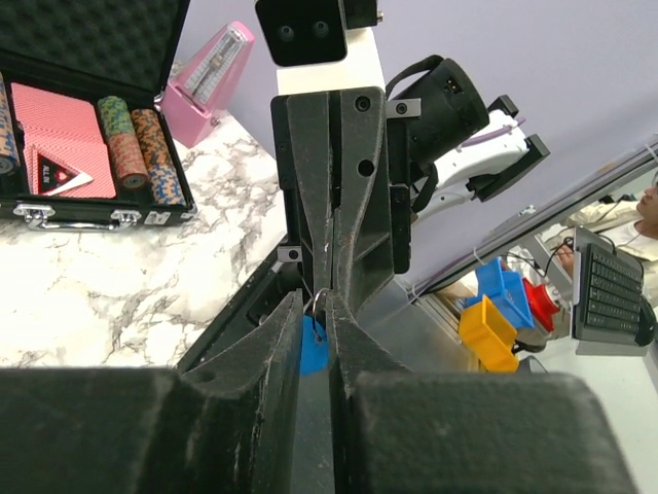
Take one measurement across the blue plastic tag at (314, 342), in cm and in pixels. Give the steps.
Physical size ≈ 2.0 cm
Endpoints: (314, 319), (314, 373)
Apparent size = 373 - 319 = 54 px
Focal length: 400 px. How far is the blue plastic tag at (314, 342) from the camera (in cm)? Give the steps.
Depth = focal length * physical size / apparent size = 400 * 2.0 / 54 = 14.8 cm
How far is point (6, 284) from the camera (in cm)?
40.3
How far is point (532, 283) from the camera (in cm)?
150.0
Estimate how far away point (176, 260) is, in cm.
55.4
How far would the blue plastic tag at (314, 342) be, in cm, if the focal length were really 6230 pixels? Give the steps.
Depth = focal length * physical size / apparent size = 6230 * 2.0 / 54 = 230.7 cm
